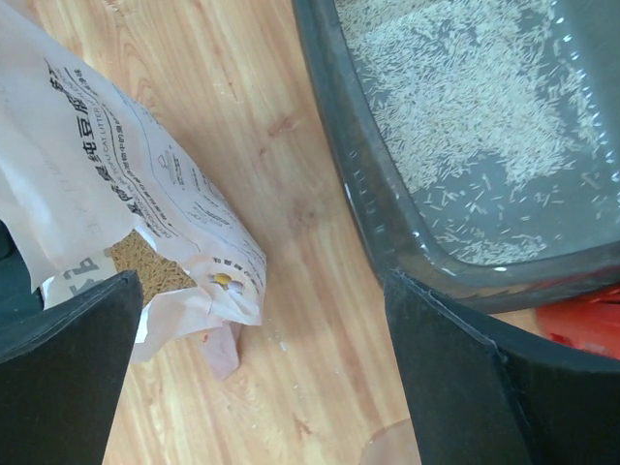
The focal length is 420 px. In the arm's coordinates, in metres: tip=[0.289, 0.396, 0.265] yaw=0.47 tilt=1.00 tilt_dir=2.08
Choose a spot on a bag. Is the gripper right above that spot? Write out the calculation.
Bag: pixel (83, 174)
Where the gripper would land: (276, 281)
Offset right in the image ≈ -0.077 m
Offset up in the image ≈ 0.047 m
Image right, in the arm's axes = (cos(yaw), sin(yaw)) = (cos(0.47), sin(0.47)) = (0.892, 0.453)
Image up, in the arm's axes = (-sin(yaw), cos(yaw)) = (-0.453, 0.892)
Move = offset right * image right + offset up * image up = -0.077 * (0.892, 0.453) + 0.047 * (-0.453, 0.892) = (-0.090, 0.007) m
Target = tip + move = (0.289, 0.396) + (-0.090, 0.007) = (0.199, 0.403) m
Length of the move = sqrt((-0.090)^2 + 0.007^2) = 0.090 m
Lined up (within 0.02 m)? 0.090 >= 0.02, so no
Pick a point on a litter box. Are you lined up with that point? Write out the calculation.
Litter box: pixel (497, 101)
Where the gripper would land: (276, 281)
Offset right in the image ≈ 0.205 m
Offset up in the image ≈ 0.164 m
Image right, in the arm's axes = (cos(yaw), sin(yaw)) = (cos(0.47), sin(0.47)) = (0.892, 0.453)
Image up, in the arm's axes = (-sin(yaw), cos(yaw)) = (-0.453, 0.892)
Move = offset right * image right + offset up * image up = 0.205 * (0.892, 0.453) + 0.164 * (-0.453, 0.892) = (0.109, 0.239) m
Target = tip + move = (0.289, 0.396) + (0.109, 0.239) = (0.398, 0.635) m
Length of the move = sqrt(0.109^2 + 0.239^2) = 0.263 m
Lined up (within 0.02 m)? 0.263 >= 0.02, so no
